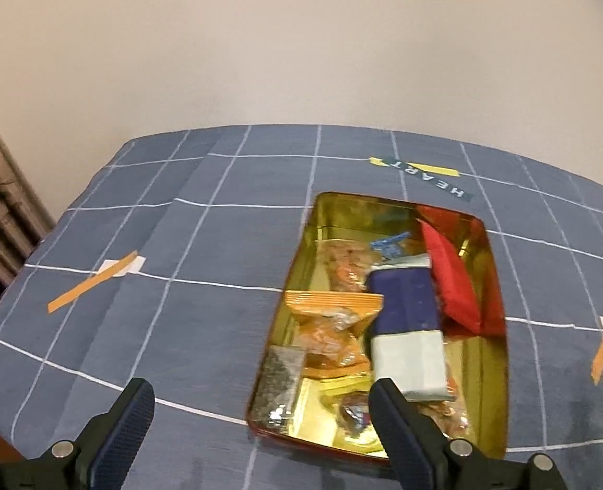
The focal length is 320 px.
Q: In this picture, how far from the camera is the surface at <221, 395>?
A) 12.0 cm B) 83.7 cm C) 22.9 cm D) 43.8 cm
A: C
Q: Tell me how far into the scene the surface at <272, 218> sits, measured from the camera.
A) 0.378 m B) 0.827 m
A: A
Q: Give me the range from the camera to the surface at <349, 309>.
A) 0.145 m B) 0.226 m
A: B
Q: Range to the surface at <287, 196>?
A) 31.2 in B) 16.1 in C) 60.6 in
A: B
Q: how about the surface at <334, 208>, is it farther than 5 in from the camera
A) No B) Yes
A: B
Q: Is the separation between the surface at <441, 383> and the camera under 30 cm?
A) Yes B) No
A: A
